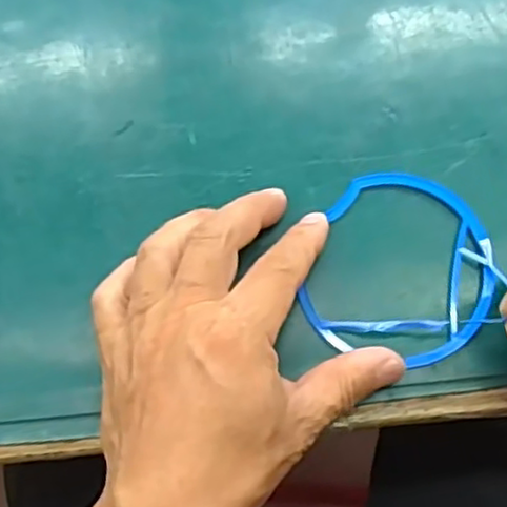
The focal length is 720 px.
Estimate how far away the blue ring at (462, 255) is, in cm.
34.1
